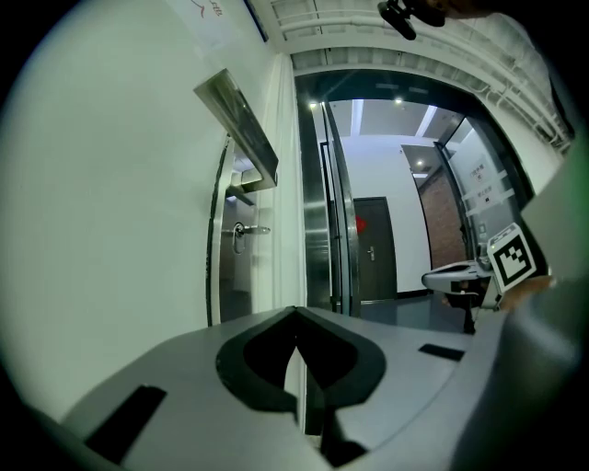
Input: distance the surface at (175,316) and the handle seen at (241,123)
Use a full sentence.
Output: A string stretched from the surface at (175,316) to the handle seen at (241,123) would measure 161 mm.
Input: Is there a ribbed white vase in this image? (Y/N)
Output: N.
